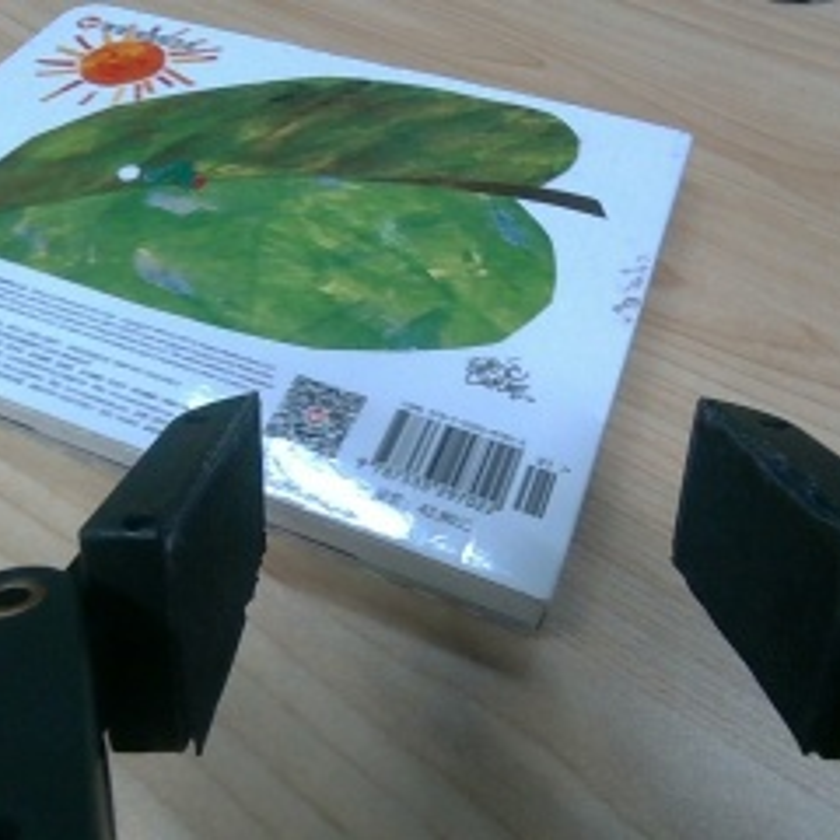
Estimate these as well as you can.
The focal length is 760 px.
Operator: The book lands on which side, left or right, if the image is flipped top-to-bottom?
Robot: Left
Operator: If image x increased to the left instead, would the x of the book minus the x of the barcode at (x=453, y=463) be negative or positive?
Robot: Positive
Operator: If the image is covered over from the bottom upward, is the barcode hidden before the book?
Robot: Yes
